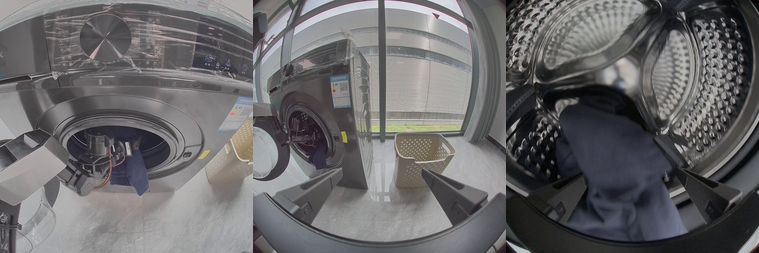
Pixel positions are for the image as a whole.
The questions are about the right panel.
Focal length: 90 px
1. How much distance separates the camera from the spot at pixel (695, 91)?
24.2 centimetres
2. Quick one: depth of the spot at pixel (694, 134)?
23.8 centimetres
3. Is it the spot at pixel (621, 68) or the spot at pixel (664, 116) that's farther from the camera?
the spot at pixel (664, 116)
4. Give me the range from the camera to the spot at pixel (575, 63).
13.8 centimetres
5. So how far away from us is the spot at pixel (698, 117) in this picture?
23.5 centimetres
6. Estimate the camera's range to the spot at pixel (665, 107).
28.9 centimetres
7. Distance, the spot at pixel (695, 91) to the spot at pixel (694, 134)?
14.9 centimetres
